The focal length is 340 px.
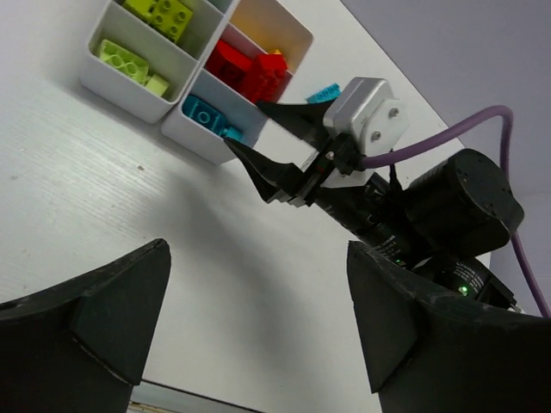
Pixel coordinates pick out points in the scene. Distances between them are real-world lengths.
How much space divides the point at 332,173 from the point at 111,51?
0.859 ft

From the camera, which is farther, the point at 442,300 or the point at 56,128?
the point at 56,128

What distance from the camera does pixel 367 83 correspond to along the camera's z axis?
23.2 centimetres

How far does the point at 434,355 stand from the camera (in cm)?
7.0

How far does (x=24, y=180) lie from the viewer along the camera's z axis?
32.7 cm

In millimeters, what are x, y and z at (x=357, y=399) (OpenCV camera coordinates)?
(144, 309, 544)

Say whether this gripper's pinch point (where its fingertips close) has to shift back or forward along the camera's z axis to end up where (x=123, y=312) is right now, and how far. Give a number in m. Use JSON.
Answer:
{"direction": "back", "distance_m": 0.045}

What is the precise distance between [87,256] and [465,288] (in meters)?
0.360

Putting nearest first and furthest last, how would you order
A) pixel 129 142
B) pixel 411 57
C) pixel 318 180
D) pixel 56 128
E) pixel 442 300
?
pixel 442 300 → pixel 318 180 → pixel 56 128 → pixel 129 142 → pixel 411 57

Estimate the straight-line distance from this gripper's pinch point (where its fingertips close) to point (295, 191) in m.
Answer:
0.136

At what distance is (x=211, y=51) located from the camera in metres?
0.346

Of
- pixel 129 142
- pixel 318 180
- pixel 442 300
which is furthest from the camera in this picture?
pixel 129 142

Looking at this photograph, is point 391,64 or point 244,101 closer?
point 244,101

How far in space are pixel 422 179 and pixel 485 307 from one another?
208mm

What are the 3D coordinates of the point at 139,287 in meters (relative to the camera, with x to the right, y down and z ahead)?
(-0.045, 0.027, 0.116)

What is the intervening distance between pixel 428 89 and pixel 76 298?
0.835 metres

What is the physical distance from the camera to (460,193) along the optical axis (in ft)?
0.763

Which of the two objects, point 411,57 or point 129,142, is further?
point 411,57

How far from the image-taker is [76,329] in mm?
79

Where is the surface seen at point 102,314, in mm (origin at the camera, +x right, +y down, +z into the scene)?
(-45, 29, 91)

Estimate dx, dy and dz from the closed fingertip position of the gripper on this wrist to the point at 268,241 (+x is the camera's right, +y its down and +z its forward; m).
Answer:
(0.004, 0.028, 0.332)

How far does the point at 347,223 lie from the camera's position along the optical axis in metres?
0.300

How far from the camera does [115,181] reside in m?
0.375

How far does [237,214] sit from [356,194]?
0.209 m

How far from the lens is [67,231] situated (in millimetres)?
343

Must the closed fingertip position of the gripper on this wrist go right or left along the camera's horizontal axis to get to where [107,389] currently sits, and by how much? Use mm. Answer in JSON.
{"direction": "left", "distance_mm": 41}

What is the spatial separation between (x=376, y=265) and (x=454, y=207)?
0.163 m
